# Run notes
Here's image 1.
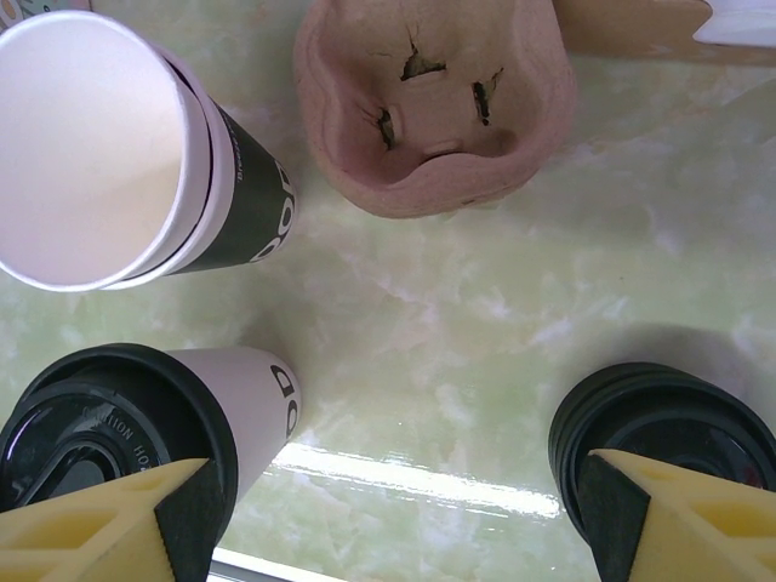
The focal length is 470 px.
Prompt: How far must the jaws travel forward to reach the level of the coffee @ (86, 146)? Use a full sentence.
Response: Only counting the approach direction, the coffee @ (86, 146) is forward of the fingertip plane by 11.0 centimetres.

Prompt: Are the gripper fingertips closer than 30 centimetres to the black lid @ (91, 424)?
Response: yes

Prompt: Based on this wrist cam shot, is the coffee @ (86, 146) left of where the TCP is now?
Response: yes

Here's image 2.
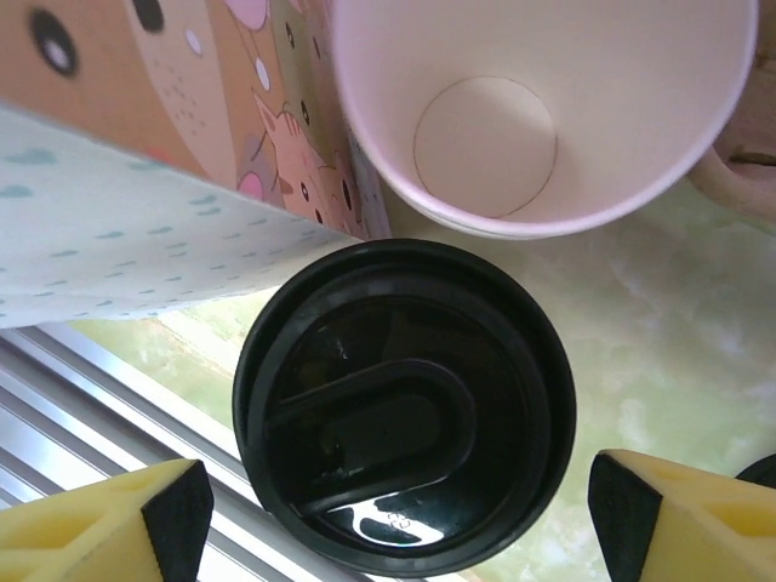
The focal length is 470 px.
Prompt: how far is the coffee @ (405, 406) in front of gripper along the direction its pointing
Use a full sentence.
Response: The axial distance from the jaws to the coffee @ (405, 406) is 1.8 centimetres.

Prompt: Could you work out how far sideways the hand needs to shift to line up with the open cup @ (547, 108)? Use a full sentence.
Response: The TCP must translate sideways to align with the open cup @ (547, 108), by 6.6 centimetres to the right.

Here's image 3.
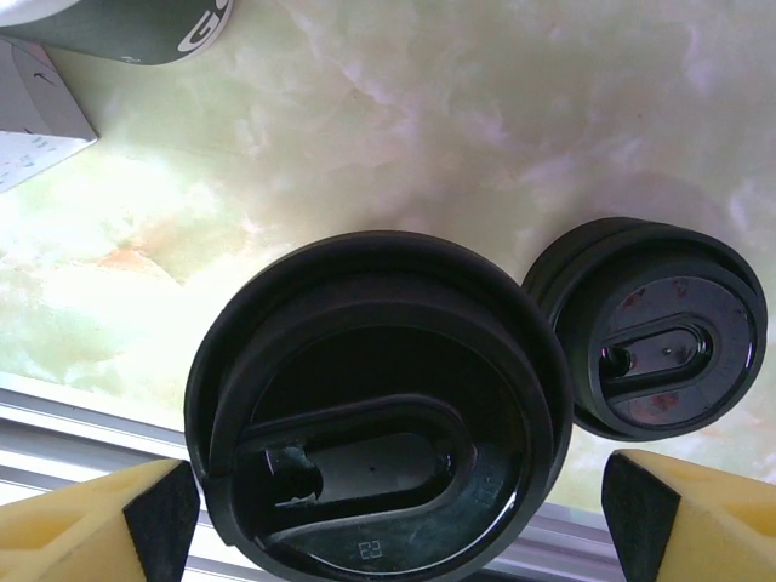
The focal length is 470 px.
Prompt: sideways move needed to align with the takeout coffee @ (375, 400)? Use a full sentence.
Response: The left/right displacement of the takeout coffee @ (375, 400) relative to the tool tip is 0.5 centimetres to the left.

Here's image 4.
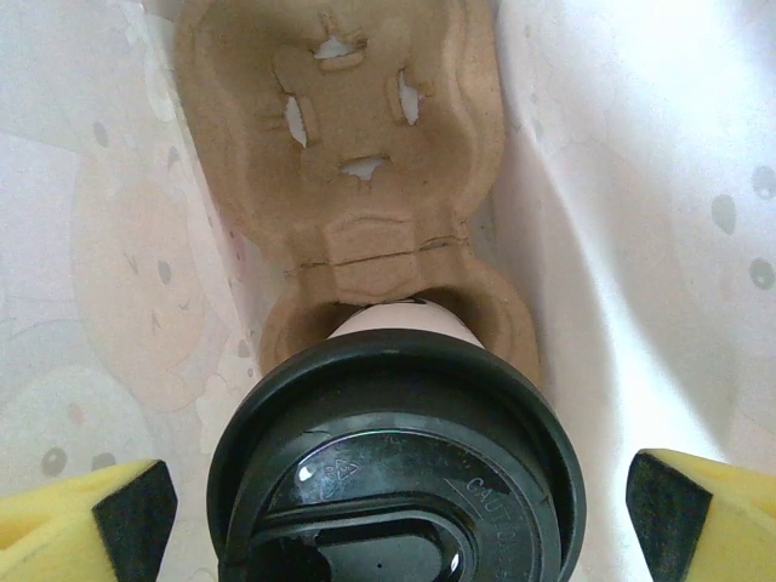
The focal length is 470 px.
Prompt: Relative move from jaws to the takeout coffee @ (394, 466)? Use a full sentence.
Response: For the jaws to reach the takeout coffee @ (394, 466), they need to travel 0.1 centimetres to the left, 0.5 centimetres up and 0.2 centimetres back.

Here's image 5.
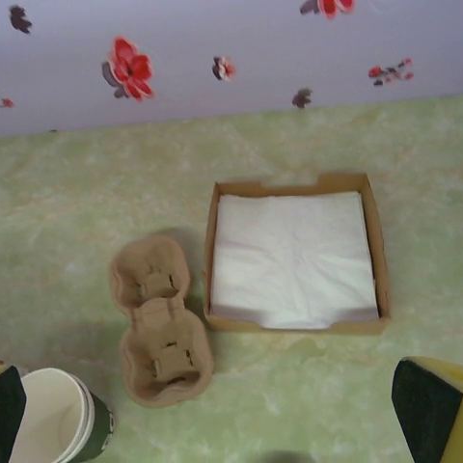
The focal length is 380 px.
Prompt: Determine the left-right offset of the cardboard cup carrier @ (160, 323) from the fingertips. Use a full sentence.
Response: The horizontal offset in the image from the tool tip to the cardboard cup carrier @ (160, 323) is 5.0 centimetres to the left.

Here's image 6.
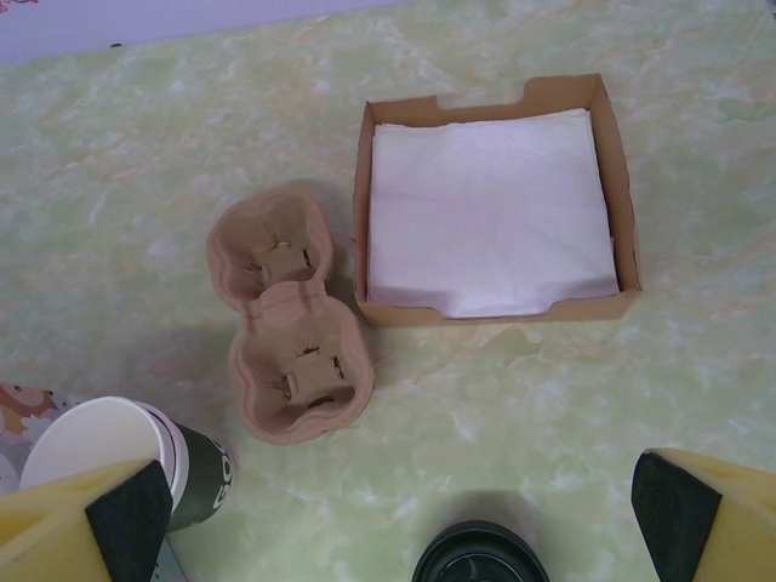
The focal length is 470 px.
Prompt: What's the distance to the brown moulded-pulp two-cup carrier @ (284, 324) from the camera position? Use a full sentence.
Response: Along the camera's viewing axis, the brown moulded-pulp two-cup carrier @ (284, 324) is 36.9 centimetres out.

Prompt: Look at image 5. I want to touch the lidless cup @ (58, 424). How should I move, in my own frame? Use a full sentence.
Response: To land the fingertips on the lidless cup @ (58, 424), translate the gripper 16.7 centimetres to the left, 31.2 centimetres down and 22.9 centimetres forward.

